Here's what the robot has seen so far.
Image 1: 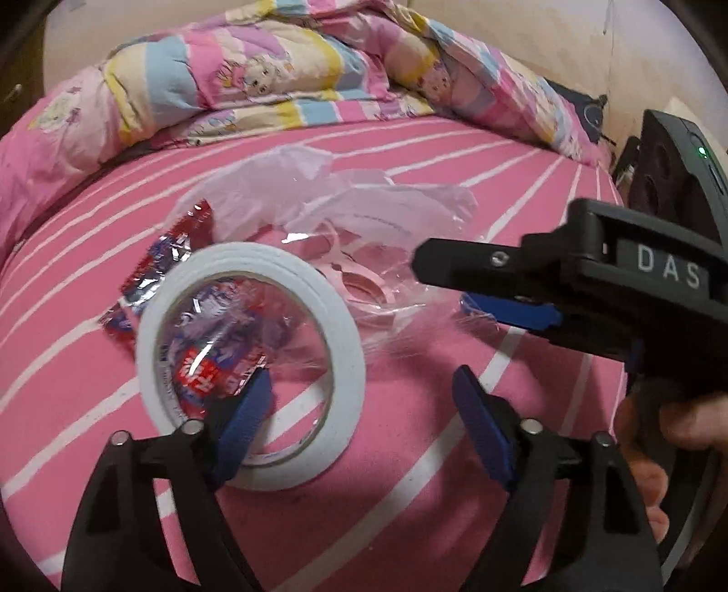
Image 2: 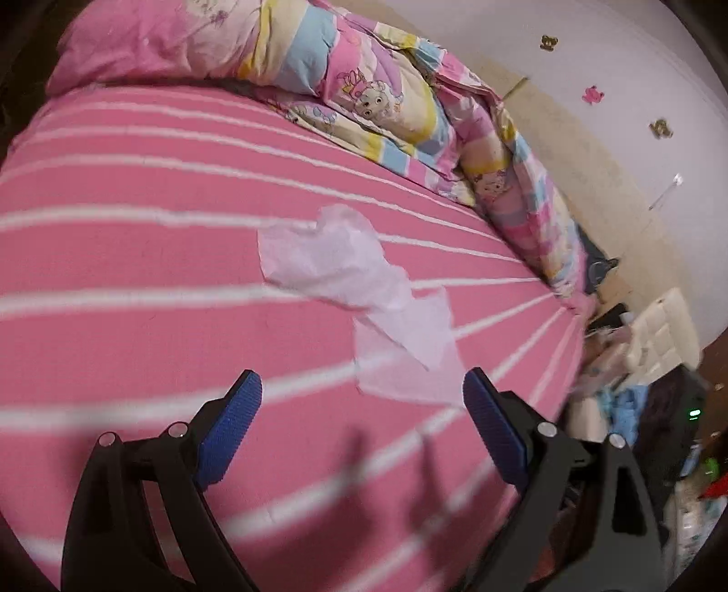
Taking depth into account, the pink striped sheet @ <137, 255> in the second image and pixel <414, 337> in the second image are 223 mm apart.
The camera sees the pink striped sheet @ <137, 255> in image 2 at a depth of 131 mm.
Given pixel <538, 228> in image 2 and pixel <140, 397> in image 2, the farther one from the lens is pixel <538, 228> in image 2.
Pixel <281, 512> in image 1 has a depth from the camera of 91 mm.
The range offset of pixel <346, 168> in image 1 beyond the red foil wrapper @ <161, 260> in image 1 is 151 mm.
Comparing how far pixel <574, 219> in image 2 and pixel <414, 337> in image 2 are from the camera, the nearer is pixel <414, 337> in image 2.
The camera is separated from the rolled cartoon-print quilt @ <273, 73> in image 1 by 322 mm.
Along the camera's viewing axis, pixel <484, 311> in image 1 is 148 mm out.
